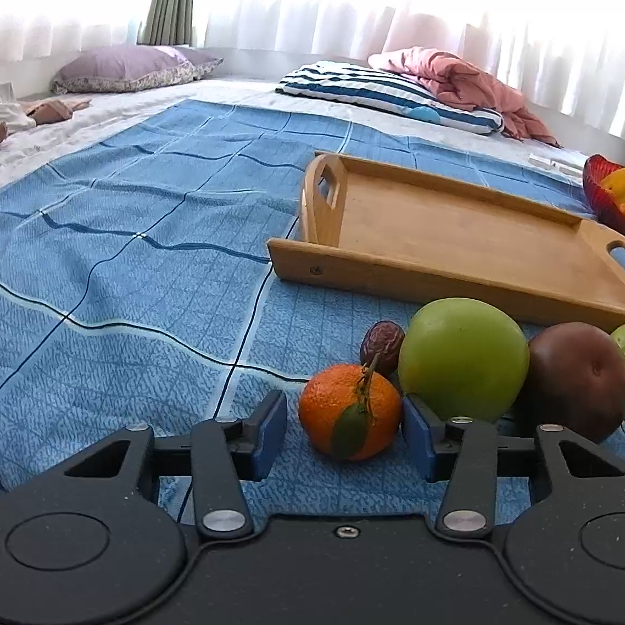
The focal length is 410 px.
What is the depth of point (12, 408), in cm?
13.1
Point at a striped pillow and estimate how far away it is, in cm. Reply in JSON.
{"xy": [396, 94], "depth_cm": 110.5}
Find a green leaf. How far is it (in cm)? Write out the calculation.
Pixel: (350, 428)
Endpoints: (333, 427), (366, 434)
Span in pixels = √((366 - 333)² + (434 - 427)²) = 34 px
True span ≈ 1.2 cm
Distance = focal length × true span / span in pixels = 410 × 1.2 / 34 = 14.5 cm
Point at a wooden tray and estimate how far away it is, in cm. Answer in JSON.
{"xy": [396, 233], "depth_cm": 33.5}
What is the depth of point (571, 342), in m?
0.172
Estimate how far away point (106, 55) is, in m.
0.993
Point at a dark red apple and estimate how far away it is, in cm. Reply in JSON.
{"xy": [579, 384], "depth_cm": 16.0}
